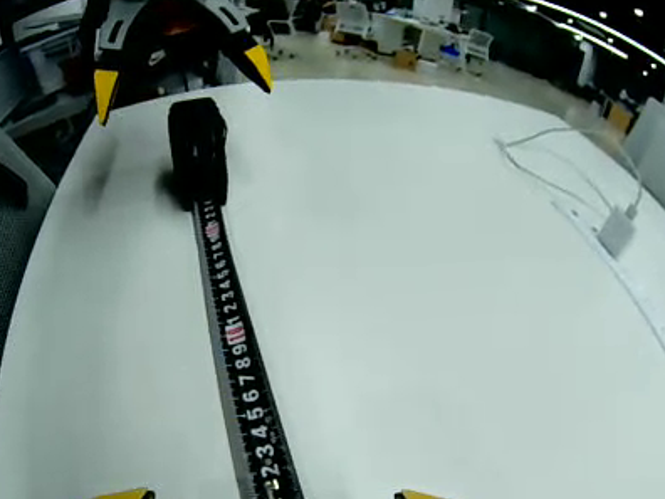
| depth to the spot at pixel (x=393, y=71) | 332.2 cm |
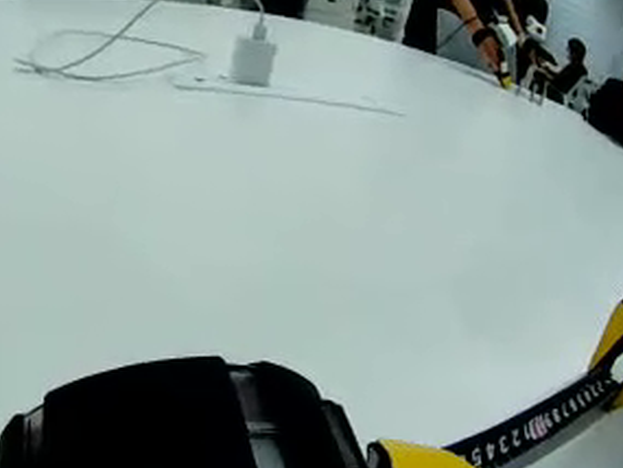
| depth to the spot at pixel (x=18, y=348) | 15.7 cm |
